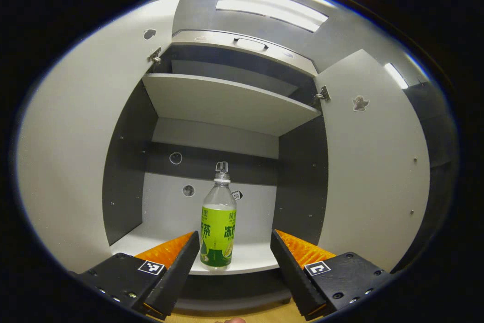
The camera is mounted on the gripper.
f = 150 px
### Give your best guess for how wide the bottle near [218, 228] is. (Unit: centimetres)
5.5 cm.

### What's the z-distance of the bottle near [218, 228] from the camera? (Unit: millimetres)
214 mm.

